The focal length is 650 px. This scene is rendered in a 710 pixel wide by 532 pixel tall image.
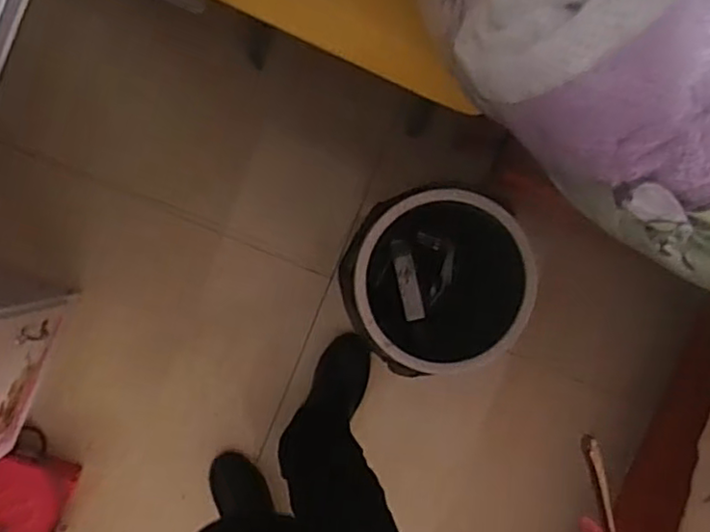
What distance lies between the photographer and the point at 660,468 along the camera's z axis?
3.135ft

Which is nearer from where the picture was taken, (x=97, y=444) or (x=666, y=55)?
(x=666, y=55)

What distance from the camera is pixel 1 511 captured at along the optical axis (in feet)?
3.28

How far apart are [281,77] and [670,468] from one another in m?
0.88

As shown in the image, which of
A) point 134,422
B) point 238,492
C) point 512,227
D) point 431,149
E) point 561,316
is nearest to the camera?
point 512,227

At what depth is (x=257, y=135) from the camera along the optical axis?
3.858ft

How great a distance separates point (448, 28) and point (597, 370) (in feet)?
3.00

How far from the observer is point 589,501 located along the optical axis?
4.335 ft

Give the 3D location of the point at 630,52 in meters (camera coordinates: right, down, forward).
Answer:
(0.171, -0.132, 0.404)

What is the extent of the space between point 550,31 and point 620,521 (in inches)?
34.69

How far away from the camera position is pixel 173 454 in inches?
48.29

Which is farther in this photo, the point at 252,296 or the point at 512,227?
the point at 252,296

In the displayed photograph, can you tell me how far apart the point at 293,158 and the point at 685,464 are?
80.7 centimetres

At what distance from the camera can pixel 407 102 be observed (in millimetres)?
1109

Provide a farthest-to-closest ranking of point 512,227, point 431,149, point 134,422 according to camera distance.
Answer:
point 134,422, point 431,149, point 512,227

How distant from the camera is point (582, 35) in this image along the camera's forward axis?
42.0cm

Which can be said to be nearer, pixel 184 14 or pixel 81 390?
pixel 184 14

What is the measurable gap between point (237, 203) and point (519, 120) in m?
0.79

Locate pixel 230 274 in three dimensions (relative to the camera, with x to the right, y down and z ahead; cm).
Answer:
(-23.9, 1.7, 126.9)

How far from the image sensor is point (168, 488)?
3.948 ft

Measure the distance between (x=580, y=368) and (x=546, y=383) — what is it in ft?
0.38

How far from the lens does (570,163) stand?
0.49 m

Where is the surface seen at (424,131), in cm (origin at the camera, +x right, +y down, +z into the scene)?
(11.9, -22.7, 111.4)
